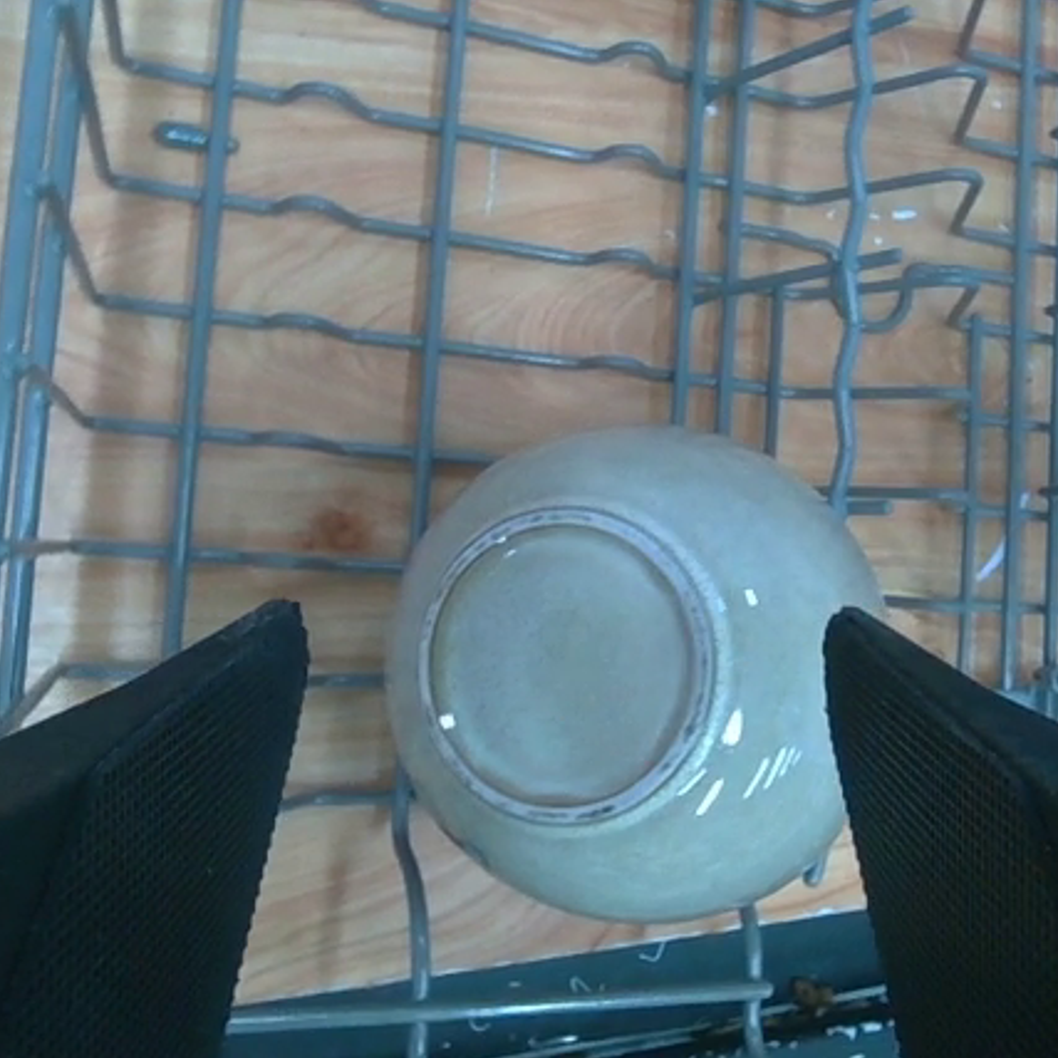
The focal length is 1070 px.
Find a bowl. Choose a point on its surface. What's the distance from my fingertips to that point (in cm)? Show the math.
Where the fingertips would meet: pixel (559, 627), depth ≈ 14.9 cm
Bowl: pixel (635, 571), depth ≈ 19.7 cm
Ahead = object depth - fingertip depth = 19.7 - 14.9 = 4.8 cm
Right of the fingertips ≈ 1.4 cm
Down from the fingertips ≈ -0.4 cm
Distance = √(ahead² + right² + down²) = √(4.8² + 1.4² + (-0.4)²) = 5.0 cm
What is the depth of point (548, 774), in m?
0.197
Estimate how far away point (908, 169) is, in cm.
33.2
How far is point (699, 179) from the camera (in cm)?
30.4
